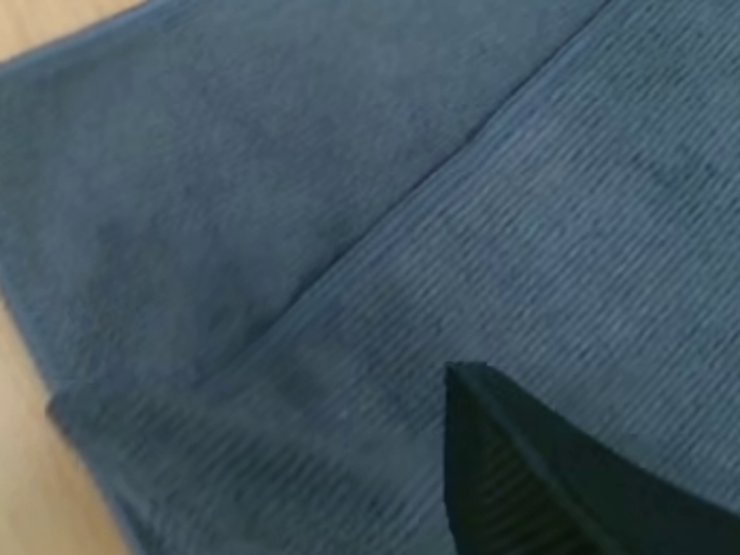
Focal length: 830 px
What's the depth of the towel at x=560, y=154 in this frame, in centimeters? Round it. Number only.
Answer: 20
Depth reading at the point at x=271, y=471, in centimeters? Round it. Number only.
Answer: 17
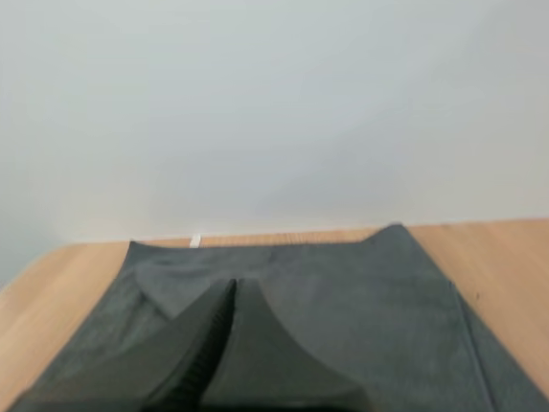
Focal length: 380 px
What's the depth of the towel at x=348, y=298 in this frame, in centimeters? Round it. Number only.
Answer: 38
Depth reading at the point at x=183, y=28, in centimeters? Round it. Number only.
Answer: 40
